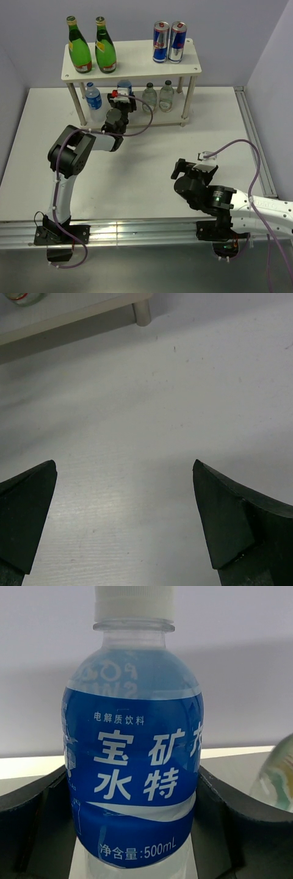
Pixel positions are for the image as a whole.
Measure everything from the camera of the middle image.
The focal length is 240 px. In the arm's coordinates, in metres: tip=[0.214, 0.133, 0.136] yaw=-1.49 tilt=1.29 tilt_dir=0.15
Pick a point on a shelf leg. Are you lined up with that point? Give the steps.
Shelf leg: at (142, 314)
Spot straight below the gripper: (154, 500)
Gap right in the image ≈ -0.005 m
Gap up in the image ≈ 0.268 m
Image right, in the arm's axes = (cos(yaw), sin(yaw)) = (cos(-1.49), sin(-1.49)) = (0.081, -0.997)
Image up, in the arm's axes = (-sin(yaw), cos(yaw)) = (0.997, 0.081)
Move = gap right · image right + gap up · image up = -0.005 · (0.081, -0.997) + 0.268 · (0.997, 0.081) = (0.267, 0.027) m
Goal = tip + move = (0.214, 0.133) + (0.267, 0.027) = (0.481, 0.160) m
Distance to move = √(0.267² + 0.027²) = 0.268 m
Lined up (within 0.02 m)? 0.268 ≥ 0.02, so no
